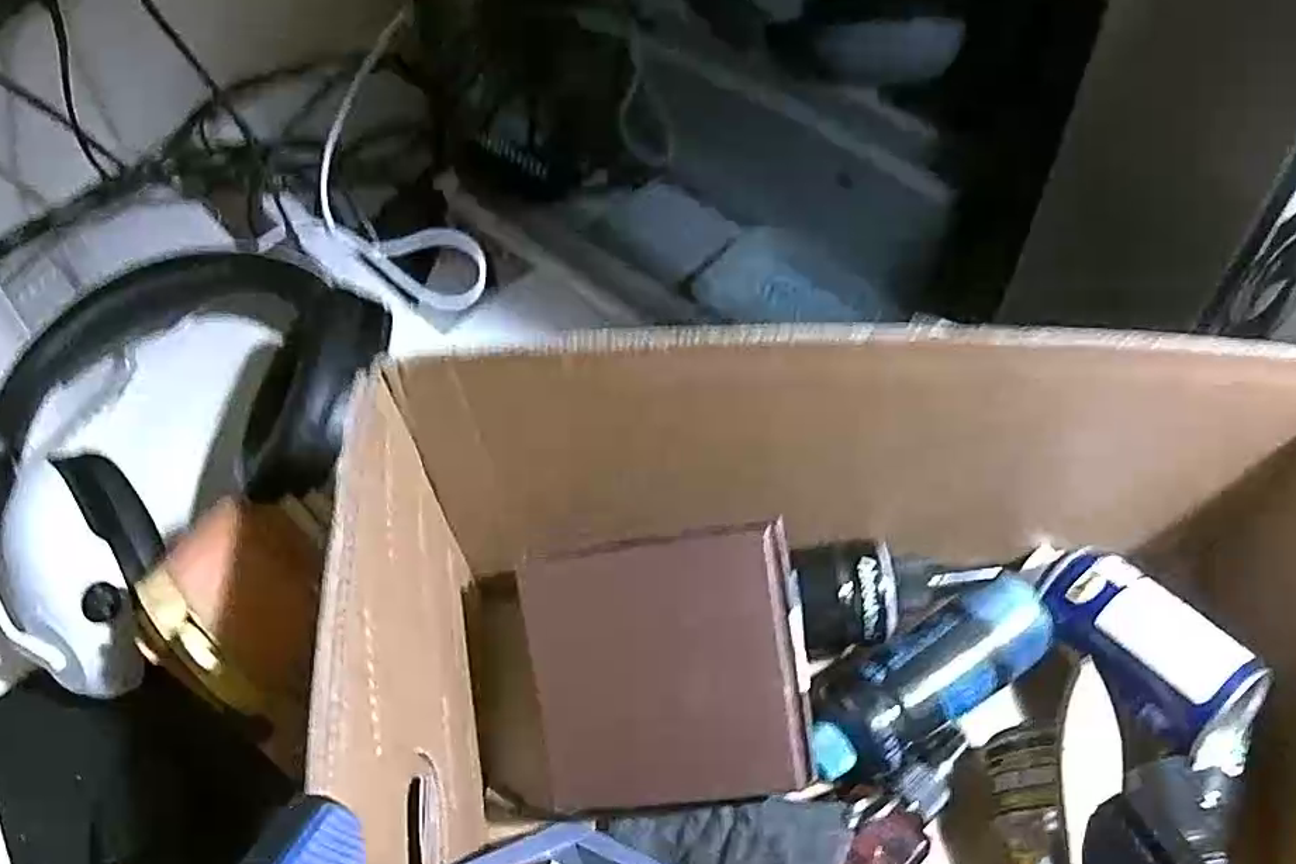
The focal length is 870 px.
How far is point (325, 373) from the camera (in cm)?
29.6
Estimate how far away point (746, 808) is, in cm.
27.7
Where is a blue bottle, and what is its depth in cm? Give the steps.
Pixel: (894, 695)
Edge pixels: (892, 637), (955, 719)
Size in pixels = sqrt((955 - 892)**2 + (719 - 637)**2) = 103 px
True size ~ 3.7 cm
Distance = focal length * true size / size in pixels = 870 * 3.7 / 103 = 31.3 cm
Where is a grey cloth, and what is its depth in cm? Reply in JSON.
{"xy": [753, 854], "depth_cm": 26.6}
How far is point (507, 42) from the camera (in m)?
0.560
